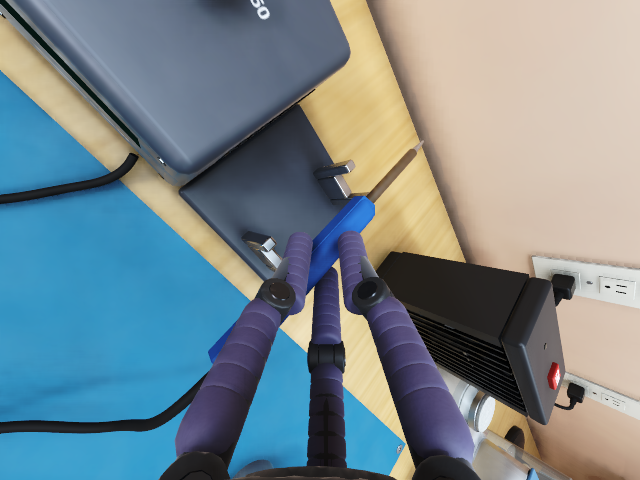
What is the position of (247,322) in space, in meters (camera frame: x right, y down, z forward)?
(-0.023, 0.026, 0.075)

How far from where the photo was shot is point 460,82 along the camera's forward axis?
0.27 metres

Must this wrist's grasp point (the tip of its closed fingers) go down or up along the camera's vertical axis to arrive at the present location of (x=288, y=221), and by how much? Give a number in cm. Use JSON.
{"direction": "up", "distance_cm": 3.0}

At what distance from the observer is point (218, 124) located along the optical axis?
11.0cm

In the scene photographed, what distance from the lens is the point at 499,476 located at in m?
0.36

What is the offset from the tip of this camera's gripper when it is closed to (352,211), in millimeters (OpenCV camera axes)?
(16, -30, 13)

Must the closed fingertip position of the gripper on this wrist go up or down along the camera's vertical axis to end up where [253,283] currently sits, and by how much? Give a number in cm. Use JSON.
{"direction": "down", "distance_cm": 2.7}

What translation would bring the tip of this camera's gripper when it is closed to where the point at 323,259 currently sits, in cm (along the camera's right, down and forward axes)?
(-0.1, -0.3, 0.1)

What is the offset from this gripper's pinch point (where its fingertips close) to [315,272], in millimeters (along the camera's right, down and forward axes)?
(-5, 4, -1)

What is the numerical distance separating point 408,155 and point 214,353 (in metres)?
0.17

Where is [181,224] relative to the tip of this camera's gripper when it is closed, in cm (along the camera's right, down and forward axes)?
(-10.9, -2.5, 5.5)

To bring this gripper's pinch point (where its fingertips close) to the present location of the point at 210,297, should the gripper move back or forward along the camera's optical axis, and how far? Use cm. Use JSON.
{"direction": "forward", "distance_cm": 7.1}

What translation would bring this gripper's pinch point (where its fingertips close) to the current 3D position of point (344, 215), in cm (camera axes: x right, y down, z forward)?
(1.1, -2.8, 1.3)

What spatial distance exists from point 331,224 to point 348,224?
11mm

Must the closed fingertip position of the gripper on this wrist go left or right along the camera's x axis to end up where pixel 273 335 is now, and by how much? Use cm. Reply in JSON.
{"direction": "left", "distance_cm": 1.8}

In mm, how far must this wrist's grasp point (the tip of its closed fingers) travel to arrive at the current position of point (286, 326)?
143

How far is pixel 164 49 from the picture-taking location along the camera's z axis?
9.6cm

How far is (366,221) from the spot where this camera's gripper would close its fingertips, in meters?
0.04

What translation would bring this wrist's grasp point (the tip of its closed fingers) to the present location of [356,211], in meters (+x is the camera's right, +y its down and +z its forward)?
(0.019, -0.030, 0.013)
